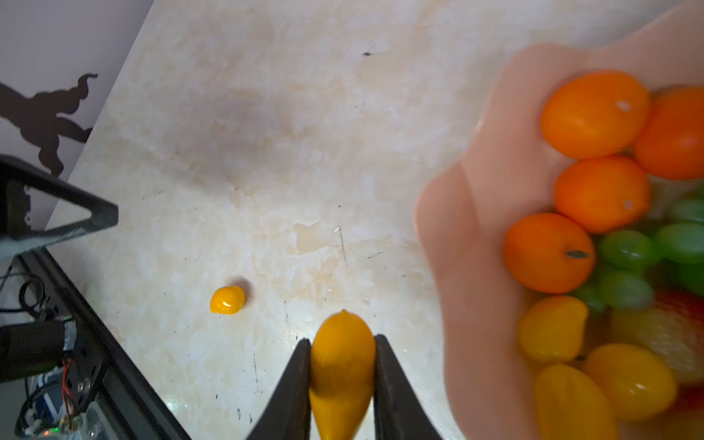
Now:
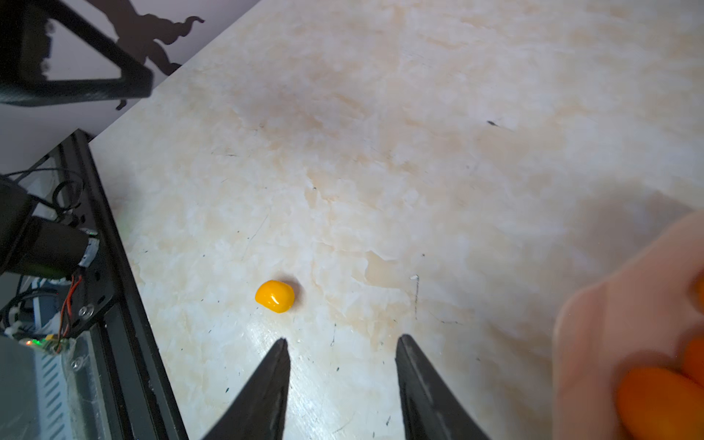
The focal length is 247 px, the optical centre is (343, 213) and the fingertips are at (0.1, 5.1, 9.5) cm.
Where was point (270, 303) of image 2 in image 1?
[224, 308]
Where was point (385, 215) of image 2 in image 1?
[300, 185]
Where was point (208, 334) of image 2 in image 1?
[188, 358]
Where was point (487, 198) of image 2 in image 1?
[379, 127]
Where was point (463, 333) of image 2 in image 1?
[387, 259]
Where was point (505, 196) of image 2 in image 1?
[394, 119]
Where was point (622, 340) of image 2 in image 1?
[497, 204]
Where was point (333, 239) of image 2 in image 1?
[263, 228]
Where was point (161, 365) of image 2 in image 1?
[160, 401]
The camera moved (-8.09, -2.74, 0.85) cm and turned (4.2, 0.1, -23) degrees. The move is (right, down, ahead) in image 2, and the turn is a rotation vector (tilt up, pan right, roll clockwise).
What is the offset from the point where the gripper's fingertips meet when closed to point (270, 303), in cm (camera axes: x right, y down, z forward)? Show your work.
Same point in image 1: (224, 308)
Lens distortion: small
Without the rotation = (224, 308) rotated by (-4.2, -0.1, 23) degrees = (189, 273)
Parallax in x = 189 - 270 = -81 px
Pixels from centre = 189 - 343 = -154 px
Depth = (focal length * move right - pixels from centre * move ahead) / parallax = (247 * (-8.09) - (-154) * 0.85) / (-81) = (-1998.23 - (-130.9)) / (-81) = -1867.33 / (-81) = 23.1 cm
Right of the camera: about -6.9 cm
Down from the camera: about 7.9 cm
Offset = (right, down, depth) - fingertips = (-6.9, 7.9, 23.1) - (0.1, 5.1, 9.5) = (-7.0, 2.8, 13.6) cm
Between the fingers? no
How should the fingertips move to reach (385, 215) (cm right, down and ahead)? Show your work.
Same point in image 1: (300, 185)
Lens distortion: small
Without the rotation = (300, 185) rotated by (-4.2, -0.1, 23) degrees = (311, 188)
Parallax in x = 311 - 385 = -74 px
Pixels from centre = 311 - 343 = -32 px
Depth = (focal length * move right - pixels from centre * move ahead) / parallax = (247 * (-8.09) - (-32) * 0.85) / (-74) = (-1998.23 - (-27.2)) / (-74) = -1971.03 / (-74) = 26.6 cm
Right of the camera = (x - centre x) * depth / focal length = (385 - 343) * 26.6 / 247 = 4.5 cm
Down from the camera = (y - centre y) * depth / focal length = (215 - 213) * 26.6 / 247 = 0.2 cm
Offset = (right, down, depth) - fingertips = (4.5, 0.2, 26.6) - (0.1, 5.1, 9.5) = (4.4, -4.9, 17.1) cm
Between the fingers? no
